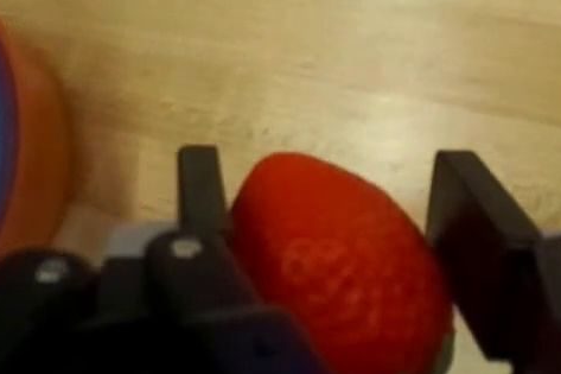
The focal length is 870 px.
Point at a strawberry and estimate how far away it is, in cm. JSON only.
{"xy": [326, 242], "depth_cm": 14.7}
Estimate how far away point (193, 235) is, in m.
0.13
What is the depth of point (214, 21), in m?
0.27
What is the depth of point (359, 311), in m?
0.14
